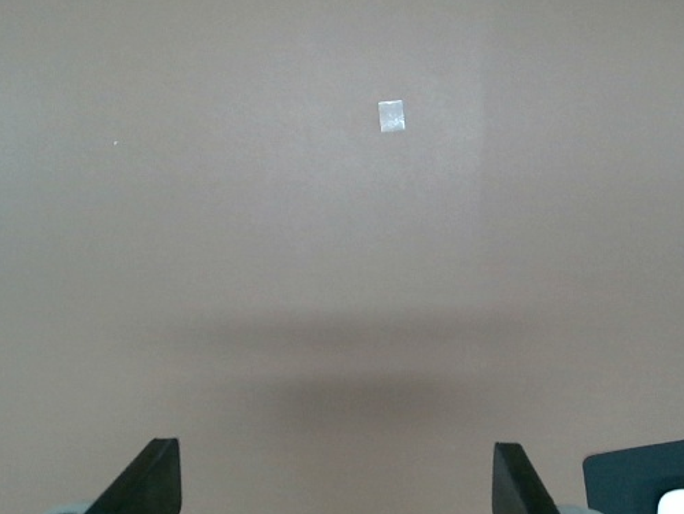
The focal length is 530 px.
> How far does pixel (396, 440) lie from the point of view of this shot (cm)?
About 56.0 centimeters.
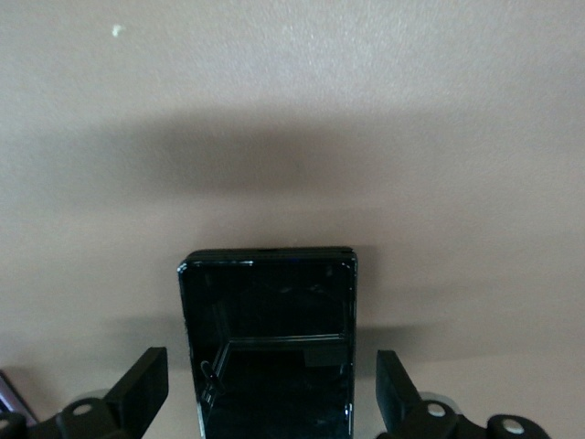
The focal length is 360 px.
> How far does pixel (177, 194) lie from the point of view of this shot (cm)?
About 14.0 centimeters.
